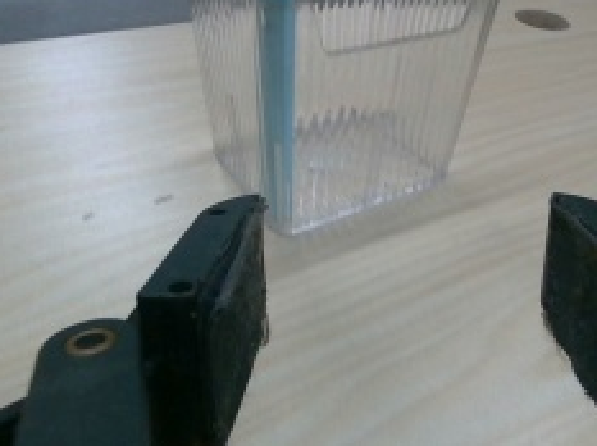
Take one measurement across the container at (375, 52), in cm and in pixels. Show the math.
True size ≈ 12.5 cm
Edges: (203, 75), (485, 38)
Size in pixels = √((485 - 203)² + (75 - 38)²) = 284 px
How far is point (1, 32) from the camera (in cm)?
178.0
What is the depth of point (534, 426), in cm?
18.3
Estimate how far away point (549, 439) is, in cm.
18.1
